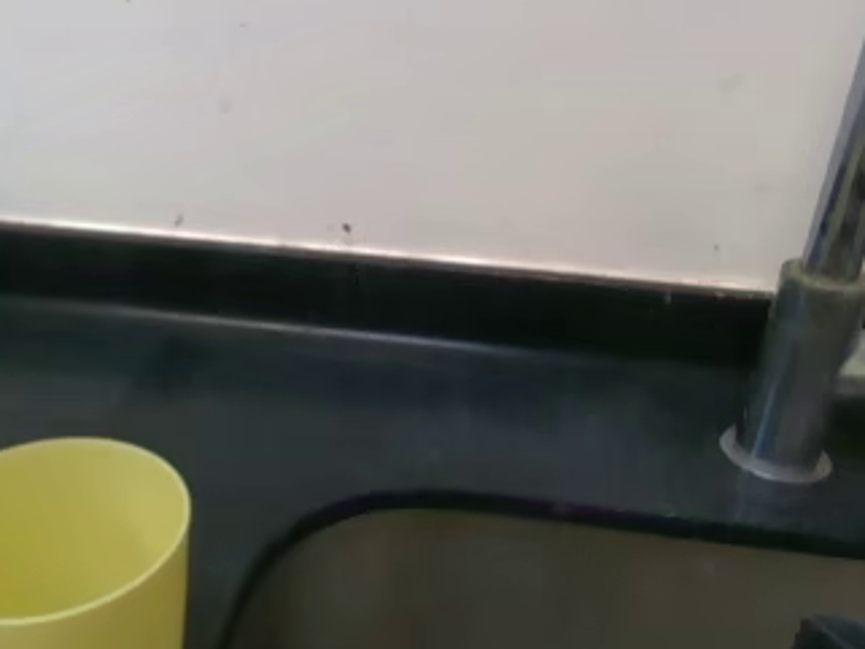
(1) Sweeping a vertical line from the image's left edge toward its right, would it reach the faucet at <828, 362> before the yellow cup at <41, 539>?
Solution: no
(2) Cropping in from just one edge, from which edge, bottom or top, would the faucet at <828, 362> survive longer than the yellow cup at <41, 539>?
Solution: bottom
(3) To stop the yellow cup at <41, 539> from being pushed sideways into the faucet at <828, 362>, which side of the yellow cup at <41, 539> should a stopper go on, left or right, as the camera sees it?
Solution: right
